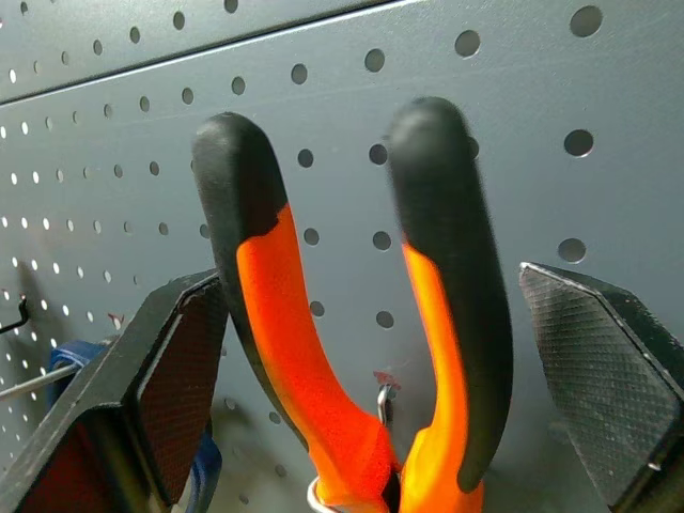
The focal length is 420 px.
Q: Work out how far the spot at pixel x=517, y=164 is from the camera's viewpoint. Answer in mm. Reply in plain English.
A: About 111 mm from the camera.
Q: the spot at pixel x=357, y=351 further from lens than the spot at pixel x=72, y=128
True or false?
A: false
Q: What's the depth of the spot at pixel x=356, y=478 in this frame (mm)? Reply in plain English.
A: Estimated at 94 mm.
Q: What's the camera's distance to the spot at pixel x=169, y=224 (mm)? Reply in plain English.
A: The camera is 183 mm from the spot at pixel x=169, y=224.
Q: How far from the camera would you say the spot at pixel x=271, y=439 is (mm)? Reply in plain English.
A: About 179 mm from the camera.
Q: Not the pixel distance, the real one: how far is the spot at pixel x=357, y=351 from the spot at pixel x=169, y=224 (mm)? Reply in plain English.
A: ~99 mm
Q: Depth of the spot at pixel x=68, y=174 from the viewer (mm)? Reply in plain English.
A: I'd estimate 216 mm.
